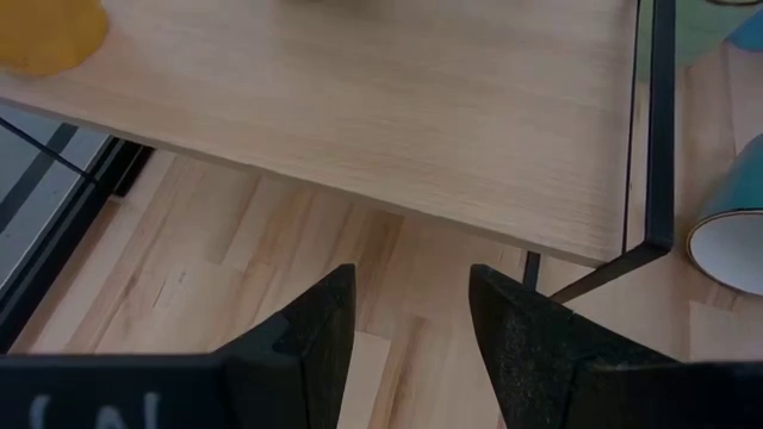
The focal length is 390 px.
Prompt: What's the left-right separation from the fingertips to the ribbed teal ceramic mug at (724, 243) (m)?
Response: From here, 0.268 metres right.

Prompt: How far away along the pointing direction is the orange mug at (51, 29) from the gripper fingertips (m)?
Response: About 0.144 metres.

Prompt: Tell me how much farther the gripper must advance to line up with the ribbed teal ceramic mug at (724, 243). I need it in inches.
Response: 7.5 inches more.

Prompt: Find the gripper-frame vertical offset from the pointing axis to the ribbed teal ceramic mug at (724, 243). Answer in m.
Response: It's 0.071 metres down in the gripper's frame.

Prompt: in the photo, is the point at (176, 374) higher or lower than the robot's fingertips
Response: In the photo, the point at (176, 374) appears lower than the robot's fingertips.

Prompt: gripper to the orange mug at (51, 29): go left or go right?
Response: It's left for the orange mug at (51, 29).

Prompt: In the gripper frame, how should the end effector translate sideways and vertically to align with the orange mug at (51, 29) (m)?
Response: You'd move 0.200 metres left and 0.082 metres up.

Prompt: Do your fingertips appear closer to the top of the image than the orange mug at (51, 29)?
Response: No.

